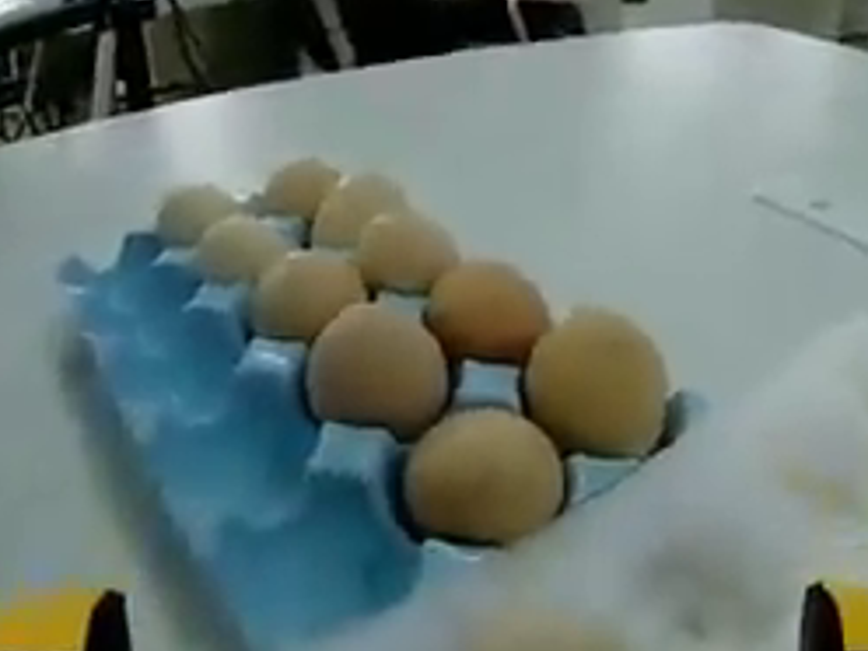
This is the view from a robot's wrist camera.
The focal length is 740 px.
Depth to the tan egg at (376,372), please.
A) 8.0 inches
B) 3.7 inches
A
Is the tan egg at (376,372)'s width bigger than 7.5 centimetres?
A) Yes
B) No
B
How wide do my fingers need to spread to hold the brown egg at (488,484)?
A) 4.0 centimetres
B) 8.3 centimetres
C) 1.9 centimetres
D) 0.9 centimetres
A
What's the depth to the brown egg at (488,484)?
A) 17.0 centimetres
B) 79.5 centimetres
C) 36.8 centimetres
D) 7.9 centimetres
A
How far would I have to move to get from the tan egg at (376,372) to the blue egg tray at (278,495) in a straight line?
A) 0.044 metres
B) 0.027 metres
A
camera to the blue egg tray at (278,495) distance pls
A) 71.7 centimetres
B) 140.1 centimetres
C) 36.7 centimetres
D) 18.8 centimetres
D
